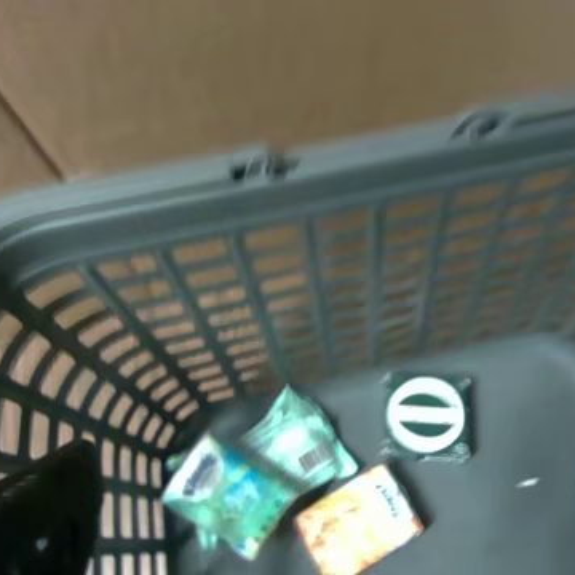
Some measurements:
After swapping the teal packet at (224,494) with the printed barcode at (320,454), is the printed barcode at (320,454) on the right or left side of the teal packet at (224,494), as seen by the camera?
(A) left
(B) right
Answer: (A) left
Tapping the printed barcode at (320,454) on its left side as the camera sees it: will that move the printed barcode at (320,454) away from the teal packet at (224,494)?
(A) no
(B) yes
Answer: (B) yes
